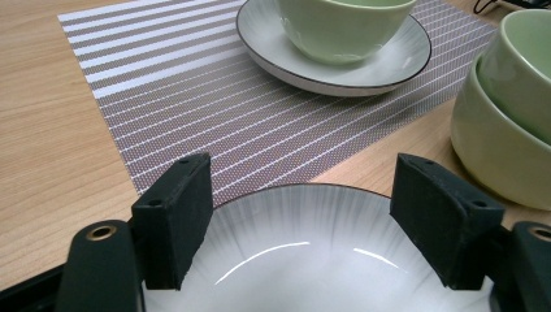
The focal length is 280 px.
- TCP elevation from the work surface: 67 mm
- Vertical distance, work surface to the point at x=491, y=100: 63 mm
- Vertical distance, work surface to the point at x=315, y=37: 42 mm
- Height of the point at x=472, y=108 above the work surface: 53 mm
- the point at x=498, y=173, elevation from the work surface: 31 mm
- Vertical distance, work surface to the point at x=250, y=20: 22 mm
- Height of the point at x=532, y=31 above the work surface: 76 mm
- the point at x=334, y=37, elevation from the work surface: 47 mm
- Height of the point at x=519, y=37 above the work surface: 73 mm
